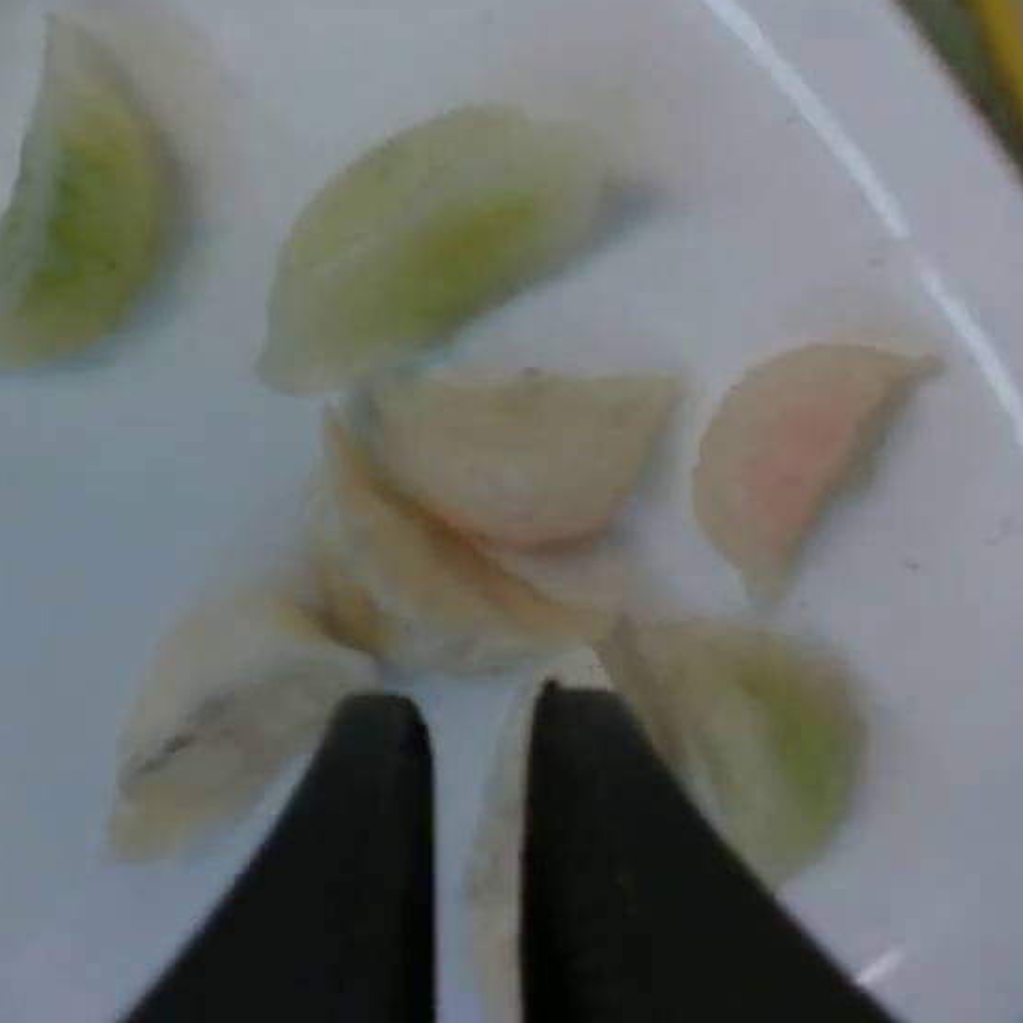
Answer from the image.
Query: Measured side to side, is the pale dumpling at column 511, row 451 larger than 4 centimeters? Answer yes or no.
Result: No.
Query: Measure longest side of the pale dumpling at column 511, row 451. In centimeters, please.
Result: 4.6
